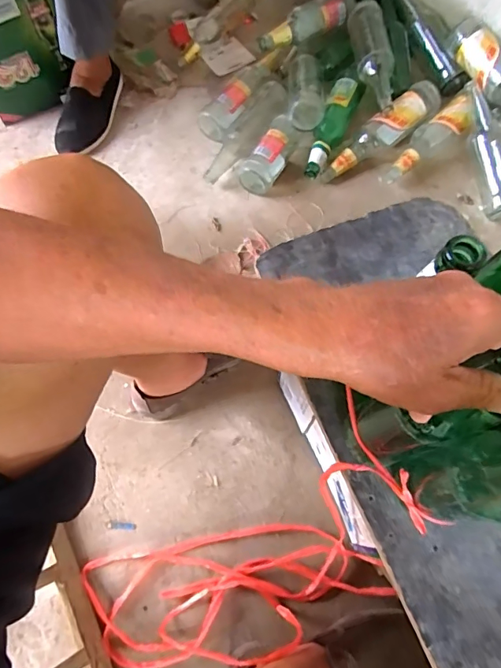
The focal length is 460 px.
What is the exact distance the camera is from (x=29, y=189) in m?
0.267

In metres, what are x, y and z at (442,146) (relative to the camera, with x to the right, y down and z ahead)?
(0.409, -0.398, 0.997)

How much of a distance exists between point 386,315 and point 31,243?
0.581 feet

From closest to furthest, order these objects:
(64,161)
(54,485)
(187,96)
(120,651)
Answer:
(64,161) < (54,485) < (120,651) < (187,96)

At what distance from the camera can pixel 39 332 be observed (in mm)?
224

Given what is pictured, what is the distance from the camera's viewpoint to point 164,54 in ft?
4.029

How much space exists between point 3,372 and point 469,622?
0.481 meters

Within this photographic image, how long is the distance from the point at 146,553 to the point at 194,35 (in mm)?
1155

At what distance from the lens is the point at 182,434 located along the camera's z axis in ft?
2.438

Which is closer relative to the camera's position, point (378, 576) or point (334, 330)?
point (334, 330)

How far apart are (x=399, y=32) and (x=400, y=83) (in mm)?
98

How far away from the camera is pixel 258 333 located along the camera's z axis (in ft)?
0.739

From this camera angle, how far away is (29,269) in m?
0.211

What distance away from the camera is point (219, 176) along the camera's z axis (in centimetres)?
94.6

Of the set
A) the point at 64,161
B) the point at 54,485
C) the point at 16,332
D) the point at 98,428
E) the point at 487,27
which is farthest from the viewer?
the point at 487,27

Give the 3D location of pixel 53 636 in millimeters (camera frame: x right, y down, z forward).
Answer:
(-282, 435, 637)

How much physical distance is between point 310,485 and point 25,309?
0.584m

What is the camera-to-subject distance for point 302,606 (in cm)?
64.6

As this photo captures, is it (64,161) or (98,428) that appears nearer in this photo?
(64,161)

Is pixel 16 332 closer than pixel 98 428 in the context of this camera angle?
Yes

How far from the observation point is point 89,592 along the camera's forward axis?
2.071 ft

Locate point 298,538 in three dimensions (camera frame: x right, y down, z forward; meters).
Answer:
(0.070, 0.303, 0.671)

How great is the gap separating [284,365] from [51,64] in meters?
1.067
